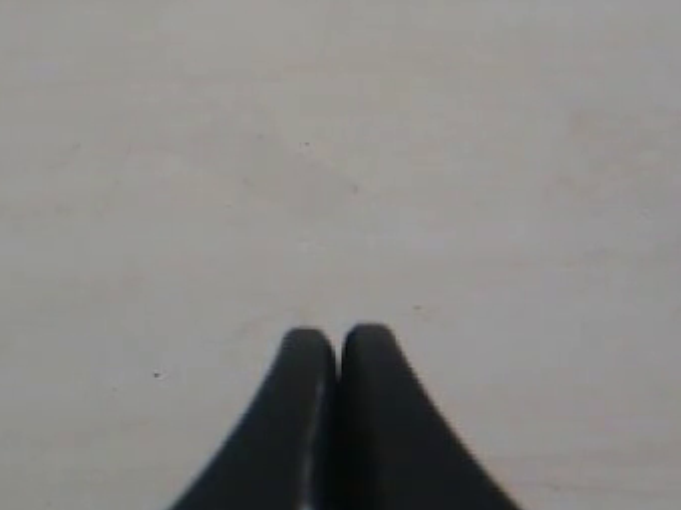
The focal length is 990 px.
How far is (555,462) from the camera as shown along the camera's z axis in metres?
0.313

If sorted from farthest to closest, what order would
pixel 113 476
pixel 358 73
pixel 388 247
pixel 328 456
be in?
pixel 358 73 > pixel 388 247 > pixel 113 476 > pixel 328 456

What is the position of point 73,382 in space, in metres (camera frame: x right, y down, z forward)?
(-0.089, 0.042, 0.341)

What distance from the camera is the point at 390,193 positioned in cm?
40.5

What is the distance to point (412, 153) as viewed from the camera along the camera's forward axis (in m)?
0.422

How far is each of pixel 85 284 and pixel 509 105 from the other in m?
0.202

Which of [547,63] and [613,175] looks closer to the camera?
[613,175]

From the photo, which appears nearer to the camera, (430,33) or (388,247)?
(388,247)

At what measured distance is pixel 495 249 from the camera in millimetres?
379

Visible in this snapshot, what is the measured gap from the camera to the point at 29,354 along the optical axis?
0.351 meters

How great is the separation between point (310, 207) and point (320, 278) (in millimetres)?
40

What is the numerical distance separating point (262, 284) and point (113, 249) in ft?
0.204

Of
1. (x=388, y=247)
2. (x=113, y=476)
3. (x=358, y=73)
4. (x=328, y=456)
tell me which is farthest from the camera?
(x=358, y=73)

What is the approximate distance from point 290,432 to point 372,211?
307 mm

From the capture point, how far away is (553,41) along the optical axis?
0.484m

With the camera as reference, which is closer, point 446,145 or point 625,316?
point 625,316

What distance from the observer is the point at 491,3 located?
511mm

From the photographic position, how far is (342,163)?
0.420 metres

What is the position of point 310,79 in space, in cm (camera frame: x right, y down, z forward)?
(-1.4, -8.4, 46.6)

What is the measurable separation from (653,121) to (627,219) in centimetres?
6.8

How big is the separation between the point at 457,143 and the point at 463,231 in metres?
0.056

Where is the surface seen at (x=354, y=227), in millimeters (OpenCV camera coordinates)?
(6, -11, 391)

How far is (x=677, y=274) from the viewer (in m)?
0.368
